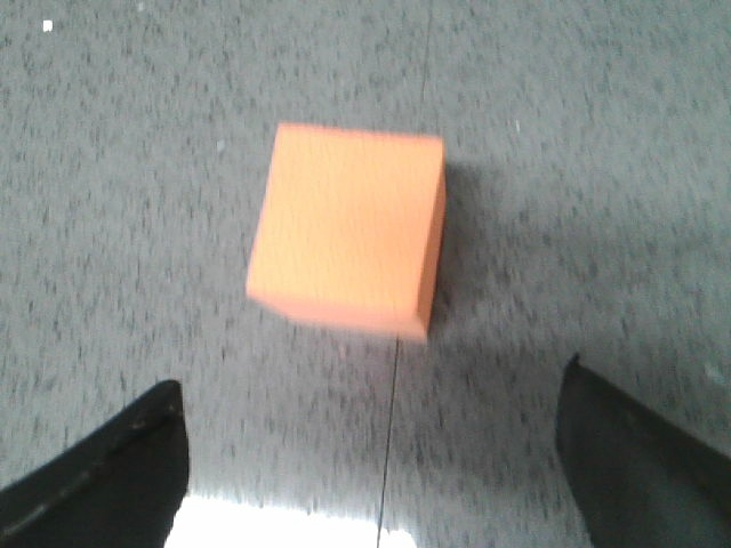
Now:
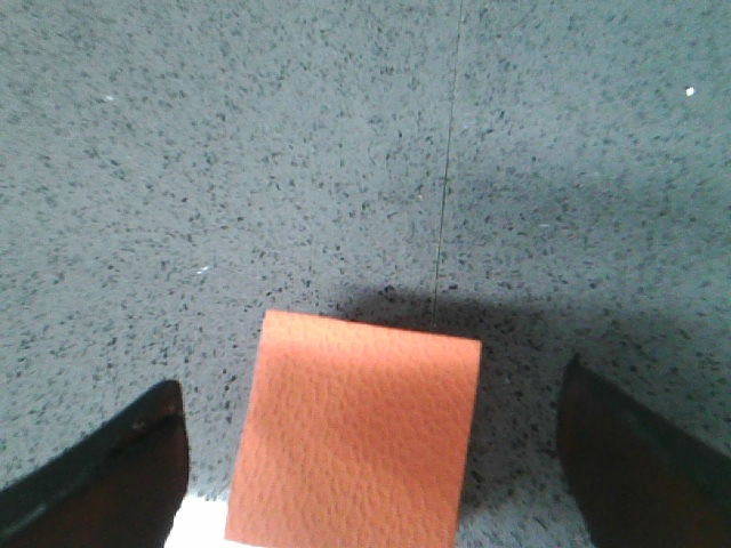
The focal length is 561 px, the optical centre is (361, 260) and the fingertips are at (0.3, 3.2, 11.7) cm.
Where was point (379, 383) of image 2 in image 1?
[365, 176]
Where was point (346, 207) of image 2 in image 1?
[342, 92]
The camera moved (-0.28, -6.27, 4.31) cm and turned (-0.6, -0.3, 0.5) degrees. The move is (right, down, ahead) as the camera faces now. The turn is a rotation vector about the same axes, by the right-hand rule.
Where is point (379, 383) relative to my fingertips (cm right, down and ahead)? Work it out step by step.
In image 1: (365, 176)
Lens distortion: small
Without the rotation = (365, 176) rotated by (0.6, 0.3, -0.5) degrees = (367, 170)
Parallax in y = 170 - 383 = -213 px
Pixels from centre = 170 - 260 = -90 px
Depth = (focal length · move down - pixels from centre · move ahead) / parallax = (561 · (-6.27) - (-90) · 4.31) / (-213) = (-3517.47 - (-387.9)) / (-213) = -3129.57 / (-213) = 14.7 cm
Right of the camera = (x - centre x) · depth / focal length = (379 - 361) · 14.7 / 561 = 0.5 cm
Down from the camera = (y - centre y) · depth / focal length = (383 - 260) · 14.7 / 561 = 3.2 cm
Offset = (right, down, depth) - fingertips = (0.5, 3.2, 14.7) - (0.3, 3.2, 11.7) = (0.2, 0.0, 3.0) cm
If I closed now, would that point be between the fingertips? no
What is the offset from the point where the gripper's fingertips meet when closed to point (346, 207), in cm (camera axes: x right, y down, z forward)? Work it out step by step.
In image 1: (342, 92)
Lens distortion: small
Without the rotation = (342, 92) rotated by (0.6, 0.3, -0.5) degrees = (343, 86)
Parallax in y = 86 - 207 = -121 px
Pixels from centre = 86 - 260 = -174 px
Depth = (focal length · move down - pixels from centre · move ahead) / parallax = (561 · (-6.27) - (-174) · 4.31) / (-121) = (-3517.47 - (-749.94)) / (-121) = -2767.53 / (-121) = 22.9 cm
Right of the camera = (x - centre x) · depth / focal length = (346 - 361) · 22.9 / 561 = -0.6 cm
Down from the camera = (y - centre y) · depth / focal length = (207 - 260) · 22.9 / 561 = -2.2 cm
Offset = (right, down, depth) - fingertips = (-0.6, -2.2, 22.9) - (0.3, 3.2, 11.7) = (-0.9, -5.4, 11.2) cm
If I closed now, would that point be between the fingertips? no
